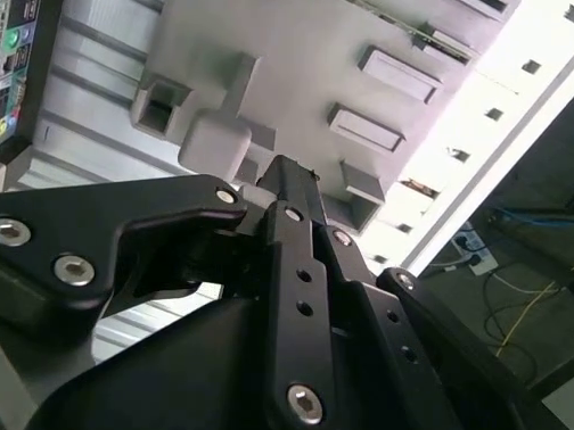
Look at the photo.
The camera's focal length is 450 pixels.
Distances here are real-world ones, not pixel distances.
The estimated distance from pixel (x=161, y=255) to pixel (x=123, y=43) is 10.8 inches.
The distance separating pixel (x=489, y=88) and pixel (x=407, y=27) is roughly 3.3 inches.
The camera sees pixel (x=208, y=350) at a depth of 3.0 inches.
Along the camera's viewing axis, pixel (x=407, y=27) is 12.2 inches out.
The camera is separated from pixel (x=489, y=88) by 13.6 inches.
